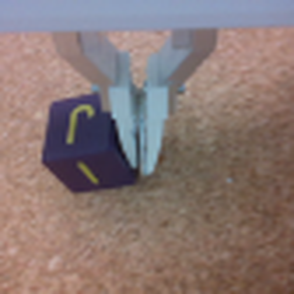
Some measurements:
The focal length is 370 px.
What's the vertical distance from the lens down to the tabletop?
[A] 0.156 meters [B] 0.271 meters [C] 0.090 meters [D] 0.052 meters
A
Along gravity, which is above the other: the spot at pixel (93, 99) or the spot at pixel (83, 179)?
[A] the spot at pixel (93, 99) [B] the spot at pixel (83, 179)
A
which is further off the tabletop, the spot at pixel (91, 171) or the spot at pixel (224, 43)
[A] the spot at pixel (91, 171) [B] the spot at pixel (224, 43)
A
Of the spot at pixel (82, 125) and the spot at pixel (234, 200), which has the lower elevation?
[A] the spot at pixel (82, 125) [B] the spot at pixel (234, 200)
B
